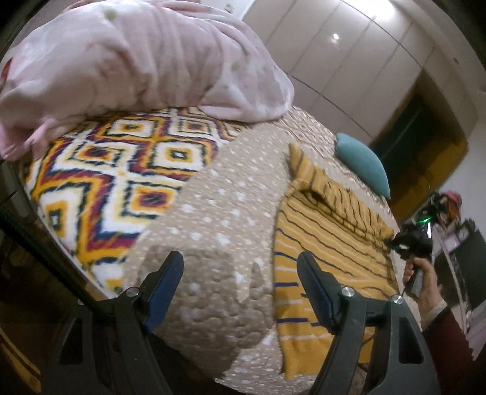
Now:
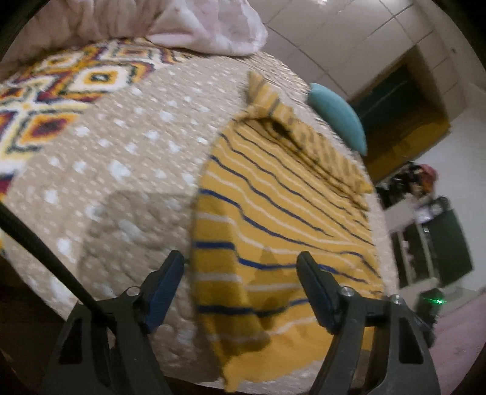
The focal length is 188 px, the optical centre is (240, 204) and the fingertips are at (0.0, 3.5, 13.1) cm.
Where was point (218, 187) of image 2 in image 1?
[283, 249]
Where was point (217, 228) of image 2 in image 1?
[287, 274]
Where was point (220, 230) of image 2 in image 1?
[288, 275]
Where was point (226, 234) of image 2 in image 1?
[292, 277]
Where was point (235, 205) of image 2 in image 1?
[295, 260]
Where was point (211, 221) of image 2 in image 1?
[282, 271]
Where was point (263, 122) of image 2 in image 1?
[305, 192]
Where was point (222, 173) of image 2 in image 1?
[285, 239]
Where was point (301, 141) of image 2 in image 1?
[333, 204]
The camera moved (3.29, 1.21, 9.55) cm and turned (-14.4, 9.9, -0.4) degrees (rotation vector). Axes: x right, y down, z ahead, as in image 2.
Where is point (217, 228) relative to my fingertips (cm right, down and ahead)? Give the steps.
In image 1: (287, 274)
Lens distortion: too large to triangulate
Depth ~ 12.7 cm
Right of the camera = (x - centre x) * depth / focal length = (217 - 240) * 12.7 / 188 = -1.6 cm
Down from the camera = (y - centre y) * depth / focal length = (228 - 204) * 12.7 / 188 = 1.6 cm
From the fingertips = (right, down, depth) - fingertips = (-1.6, 1.6, 12.7) - (0.0, 3.5, 13.1) = (-1.6, -1.9, -0.4) cm
If I closed now, would that point be between the fingertips? maybe
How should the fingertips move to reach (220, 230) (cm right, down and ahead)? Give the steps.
In image 1: (288, 275)
Lens distortion: too large to triangulate
Depth ~ 12.7 cm
Right of the camera = (x - centre x) * depth / focal length = (220 - 240) * 12.7 / 188 = -1.4 cm
Down from the camera = (y - centre y) * depth / focal length = (230 - 204) * 12.7 / 188 = 1.8 cm
From the fingertips = (right, down, depth) - fingertips = (-1.4, 1.8, 12.7) - (0.0, 3.5, 13.1) = (-1.4, -1.7, -0.4) cm
If I closed now, would that point be between the fingertips? maybe
